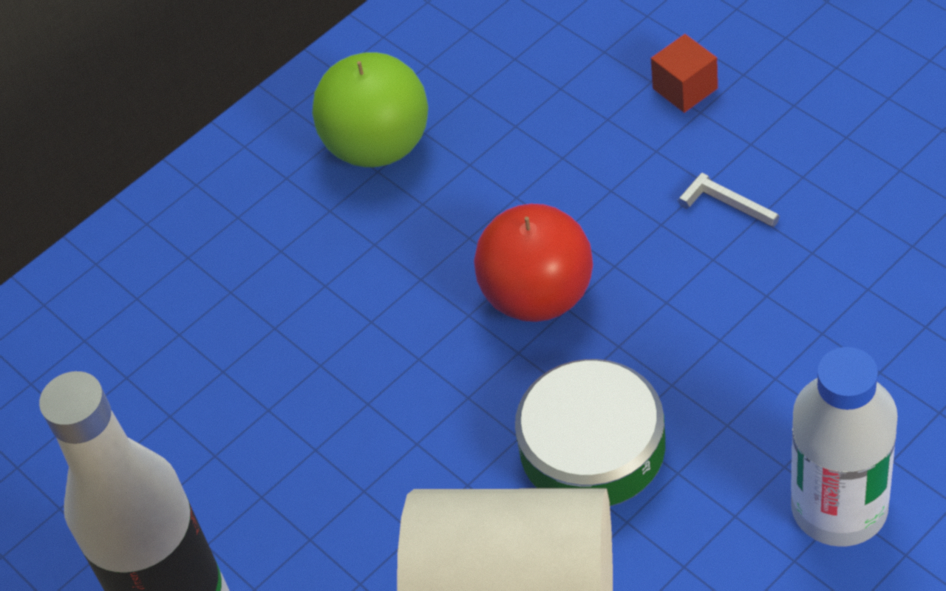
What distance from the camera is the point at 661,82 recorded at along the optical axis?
1.30 m

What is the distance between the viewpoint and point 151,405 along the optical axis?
1.21 meters

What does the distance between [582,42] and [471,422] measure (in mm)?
311

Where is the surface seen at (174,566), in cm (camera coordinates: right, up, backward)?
(-15.4, -14.0, -102.1)

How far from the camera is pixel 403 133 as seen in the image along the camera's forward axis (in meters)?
1.26

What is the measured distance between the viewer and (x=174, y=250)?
4.204ft

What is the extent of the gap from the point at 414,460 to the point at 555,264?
142 millimetres

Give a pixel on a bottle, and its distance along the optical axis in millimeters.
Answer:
(124,498), 975 millimeters

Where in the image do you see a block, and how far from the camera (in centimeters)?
[684, 72], 127.9 centimeters

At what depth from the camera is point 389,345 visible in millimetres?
1216

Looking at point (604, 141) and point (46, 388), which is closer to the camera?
point (46, 388)

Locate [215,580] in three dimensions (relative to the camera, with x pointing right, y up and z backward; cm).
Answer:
(-13.9, -15.4, -107.1)

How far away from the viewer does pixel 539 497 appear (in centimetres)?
77.4

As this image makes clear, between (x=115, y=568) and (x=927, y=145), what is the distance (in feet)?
1.91

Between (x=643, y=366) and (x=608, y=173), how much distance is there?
152mm

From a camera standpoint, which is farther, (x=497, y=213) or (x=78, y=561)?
(x=497, y=213)

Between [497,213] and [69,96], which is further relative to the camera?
[69,96]

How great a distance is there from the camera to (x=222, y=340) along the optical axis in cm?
123.3

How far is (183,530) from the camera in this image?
1.01m
